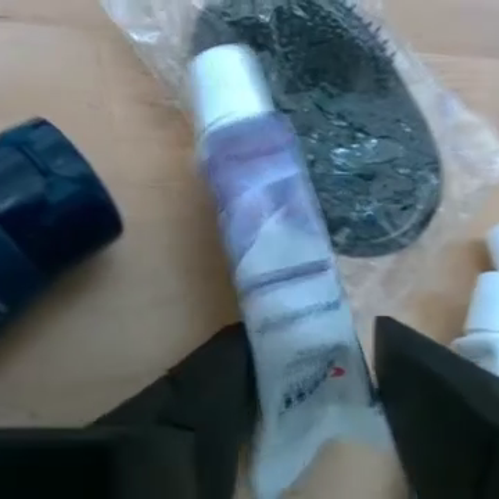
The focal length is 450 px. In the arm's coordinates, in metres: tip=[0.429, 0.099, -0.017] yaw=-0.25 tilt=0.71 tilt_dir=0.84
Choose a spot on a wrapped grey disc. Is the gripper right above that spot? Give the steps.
Wrapped grey disc: at (351, 132)
Going straight down, the gripper lands at: (305, 332)
Offset right in the picture ≈ 0.006 m
Offset up in the picture ≈ 0.047 m
Picture right, in the arm's axes = (cos(yaw), sin(yaw)) = (cos(-0.25), sin(-0.25)) = (0.969, -0.247)
Picture up, in the arm's axes = (-sin(yaw), cos(yaw)) = (0.247, 0.969)
Move = offset right · picture right + offset up · picture up = 0.006 · (0.969, -0.247) + 0.047 · (0.247, 0.969) = (0.017, 0.044) m
New position = tip + move = (0.429, 0.099) + (0.017, 0.044) = (0.446, 0.143) m
Distance to move = √(0.017² + 0.044²) = 0.047 m
Lined up (within 0.02 m)? 0.047 ≥ 0.02, so no
